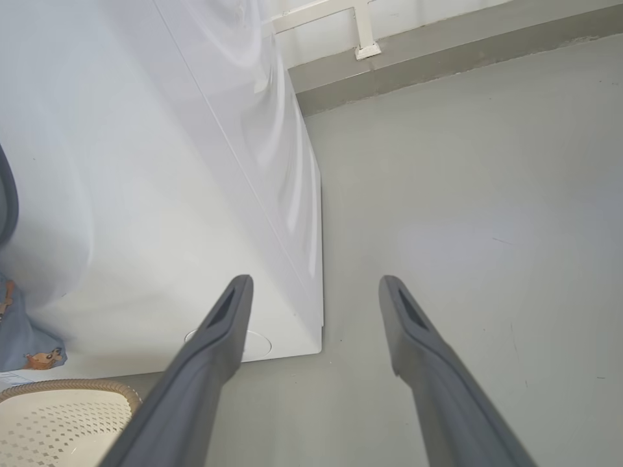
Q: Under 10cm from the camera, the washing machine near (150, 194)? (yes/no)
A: No.
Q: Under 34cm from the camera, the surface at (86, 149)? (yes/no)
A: Yes.
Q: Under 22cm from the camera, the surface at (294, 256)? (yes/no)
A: No.
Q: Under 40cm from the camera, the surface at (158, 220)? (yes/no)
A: Yes.
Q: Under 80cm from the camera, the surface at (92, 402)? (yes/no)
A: Yes.
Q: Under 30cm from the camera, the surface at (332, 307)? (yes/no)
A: No.
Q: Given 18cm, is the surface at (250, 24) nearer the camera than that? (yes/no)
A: No.
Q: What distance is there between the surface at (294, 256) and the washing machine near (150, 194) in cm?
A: 18.8cm.
